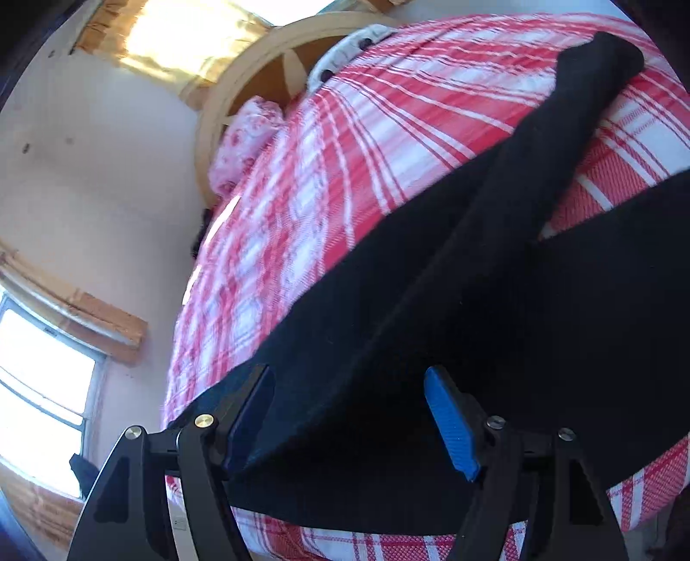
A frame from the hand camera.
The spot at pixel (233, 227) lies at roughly 79.1 centimeters from the camera.
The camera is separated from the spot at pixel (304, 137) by 67.0 centimeters.
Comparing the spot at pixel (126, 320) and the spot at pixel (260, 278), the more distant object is the spot at pixel (126, 320).
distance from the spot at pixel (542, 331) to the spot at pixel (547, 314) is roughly 0.9 centimeters
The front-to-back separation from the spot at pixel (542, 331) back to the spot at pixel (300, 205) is 34.7 centimeters.
